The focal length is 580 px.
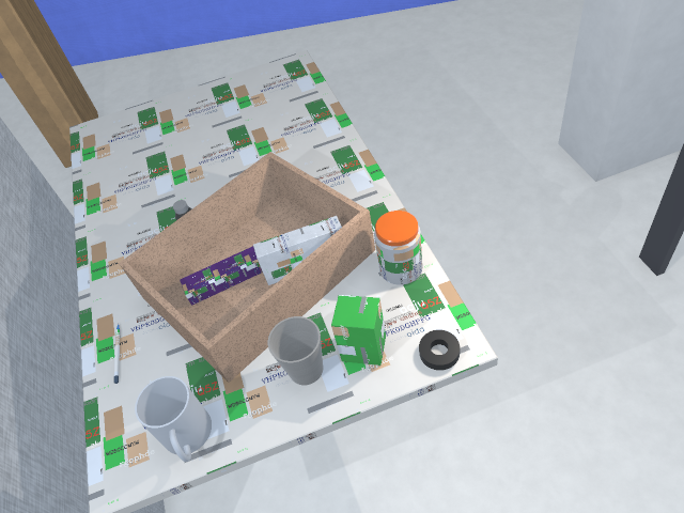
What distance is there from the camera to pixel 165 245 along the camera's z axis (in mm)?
1172

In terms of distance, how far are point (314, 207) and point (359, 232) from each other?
17.5 centimetres

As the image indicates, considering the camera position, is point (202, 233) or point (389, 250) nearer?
point (389, 250)

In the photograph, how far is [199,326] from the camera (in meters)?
1.146

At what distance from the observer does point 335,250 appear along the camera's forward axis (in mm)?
1099

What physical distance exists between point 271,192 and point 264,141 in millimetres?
231

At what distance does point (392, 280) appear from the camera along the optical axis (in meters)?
1.130

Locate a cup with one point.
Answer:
(296,346)

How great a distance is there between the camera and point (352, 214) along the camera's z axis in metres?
1.152

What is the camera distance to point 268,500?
1724mm

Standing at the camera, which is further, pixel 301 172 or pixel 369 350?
pixel 301 172

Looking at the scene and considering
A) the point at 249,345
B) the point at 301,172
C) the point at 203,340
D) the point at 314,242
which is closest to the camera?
the point at 203,340

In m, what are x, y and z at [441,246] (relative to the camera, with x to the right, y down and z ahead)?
(0.389, -0.040, 2.244)

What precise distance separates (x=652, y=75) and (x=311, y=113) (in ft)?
4.180

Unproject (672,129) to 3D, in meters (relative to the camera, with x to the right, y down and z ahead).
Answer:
(1.298, -0.497, 2.262)

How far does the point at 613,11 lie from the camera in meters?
1.894

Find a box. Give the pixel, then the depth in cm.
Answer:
(359,329), 95.1 cm

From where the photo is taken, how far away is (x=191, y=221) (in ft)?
3.913

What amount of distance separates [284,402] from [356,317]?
207 millimetres

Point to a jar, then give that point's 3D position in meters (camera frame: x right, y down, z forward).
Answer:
[399, 247], at (0.104, -0.017, 1.053)
